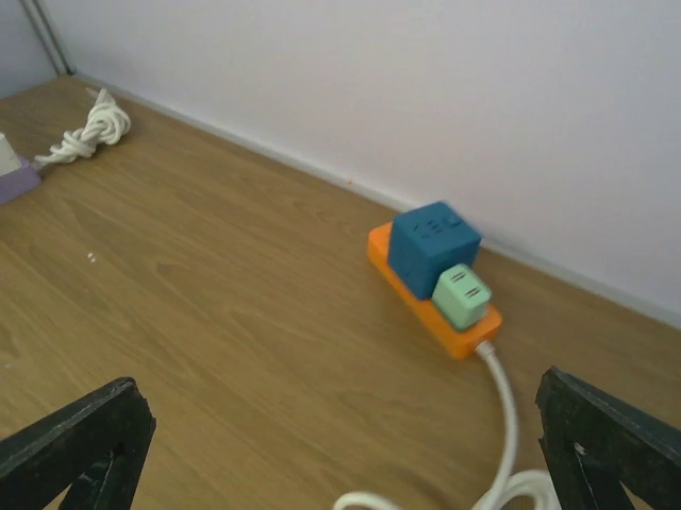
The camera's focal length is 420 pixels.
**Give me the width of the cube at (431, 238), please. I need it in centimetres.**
7.7

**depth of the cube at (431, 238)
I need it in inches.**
13.9

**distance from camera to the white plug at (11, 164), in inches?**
20.1

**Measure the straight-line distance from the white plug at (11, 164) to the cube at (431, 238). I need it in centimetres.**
52.1

